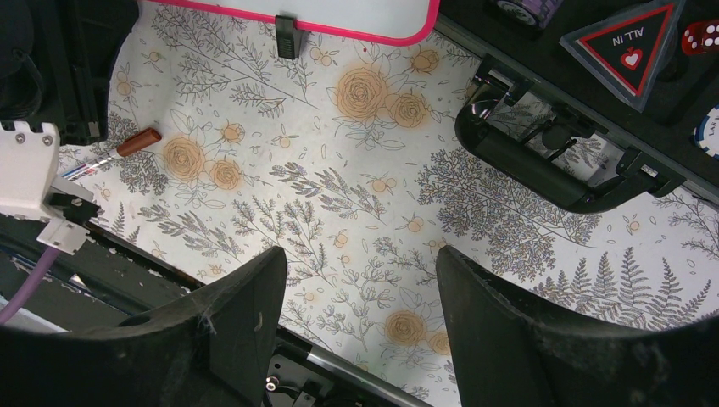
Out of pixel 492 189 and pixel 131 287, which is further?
pixel 131 287

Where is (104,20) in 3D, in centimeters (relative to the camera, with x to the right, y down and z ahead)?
(-17.9, -13.0, 25.2)

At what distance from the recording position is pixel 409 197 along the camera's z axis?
31.8cm

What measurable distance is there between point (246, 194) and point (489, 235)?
0.22 m

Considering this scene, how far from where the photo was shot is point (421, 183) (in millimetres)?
313

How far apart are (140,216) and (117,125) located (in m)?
0.09

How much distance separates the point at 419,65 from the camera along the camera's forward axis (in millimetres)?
288

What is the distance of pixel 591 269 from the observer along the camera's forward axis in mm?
316

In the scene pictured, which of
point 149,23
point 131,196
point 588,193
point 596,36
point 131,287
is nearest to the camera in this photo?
point 596,36

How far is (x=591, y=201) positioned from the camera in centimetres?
27.6

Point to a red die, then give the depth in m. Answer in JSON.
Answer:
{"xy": [697, 36], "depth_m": 0.217}

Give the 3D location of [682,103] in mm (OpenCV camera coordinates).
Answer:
(204, -67, 232)

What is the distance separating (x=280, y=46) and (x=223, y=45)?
2.55 inches

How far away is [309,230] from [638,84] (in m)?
0.27

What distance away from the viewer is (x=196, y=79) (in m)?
0.31

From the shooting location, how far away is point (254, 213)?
33.9 centimetres

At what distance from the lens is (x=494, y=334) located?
3.27 inches

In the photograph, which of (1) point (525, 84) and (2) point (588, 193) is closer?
(1) point (525, 84)

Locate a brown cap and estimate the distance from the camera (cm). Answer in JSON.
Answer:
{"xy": [138, 142], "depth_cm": 32.4}
